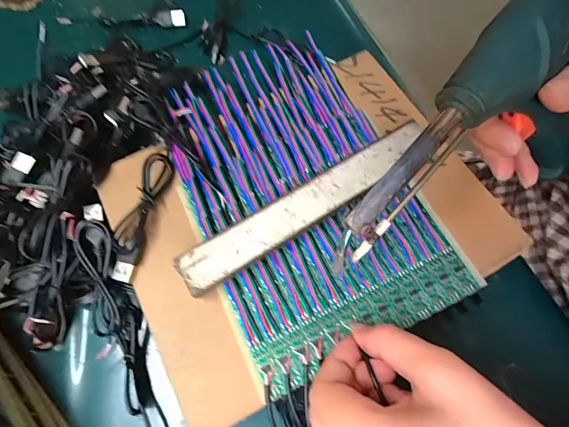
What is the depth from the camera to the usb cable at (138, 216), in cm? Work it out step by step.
Edges: (167, 150), (115, 279)
Physical span across the view ~ 10.0 cm
Span in pixels = sqrt((167 - 115)**2 + (279 - 150)**2) = 139 px
Focal length ~ 330 px
Distance from the camera = focal length * physical span / span in pixels = 330 * 10.0 / 139 = 23.7 cm
